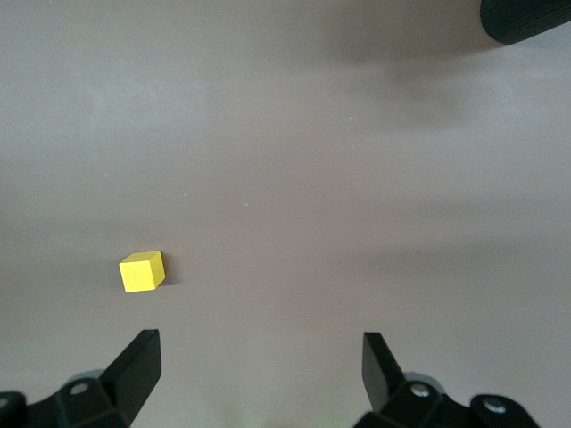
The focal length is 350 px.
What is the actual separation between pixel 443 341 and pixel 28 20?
32.88 inches

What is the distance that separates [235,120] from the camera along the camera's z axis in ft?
1.73

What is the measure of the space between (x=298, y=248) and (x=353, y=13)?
361mm

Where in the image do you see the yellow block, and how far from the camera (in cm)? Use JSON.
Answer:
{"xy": [141, 272], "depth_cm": 53.3}

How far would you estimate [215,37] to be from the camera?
1.641 feet

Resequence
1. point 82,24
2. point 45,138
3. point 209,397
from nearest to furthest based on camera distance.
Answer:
point 82,24 < point 45,138 < point 209,397

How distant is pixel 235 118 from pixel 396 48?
0.843ft

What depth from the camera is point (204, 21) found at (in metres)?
0.49

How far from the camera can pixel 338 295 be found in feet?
1.94

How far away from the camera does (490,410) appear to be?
3.69 inches

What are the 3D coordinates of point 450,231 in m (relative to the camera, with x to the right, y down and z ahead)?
(0.265, 0.026, 0.561)

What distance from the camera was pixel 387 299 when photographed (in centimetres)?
59.1

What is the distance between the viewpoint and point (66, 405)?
9.9 centimetres

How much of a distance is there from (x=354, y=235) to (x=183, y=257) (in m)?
0.29

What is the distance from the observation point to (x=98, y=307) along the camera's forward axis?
60.5cm

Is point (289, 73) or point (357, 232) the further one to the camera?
point (357, 232)

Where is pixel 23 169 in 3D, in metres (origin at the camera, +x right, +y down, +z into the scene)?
(-0.425, -0.073, 0.550)

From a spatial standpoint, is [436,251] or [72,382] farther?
[436,251]
